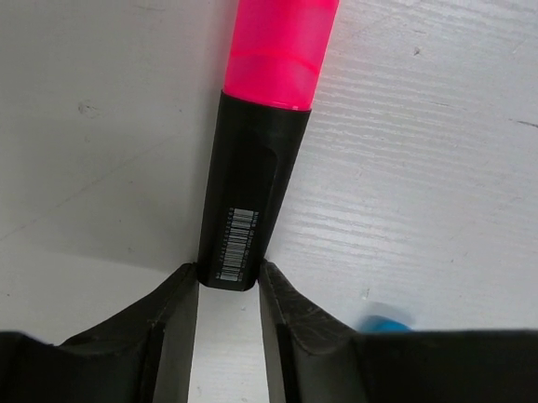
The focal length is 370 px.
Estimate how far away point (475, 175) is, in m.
0.13
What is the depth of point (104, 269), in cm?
14.7
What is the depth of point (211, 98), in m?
0.12
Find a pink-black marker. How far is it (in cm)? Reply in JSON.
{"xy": [280, 39], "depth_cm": 9.4}
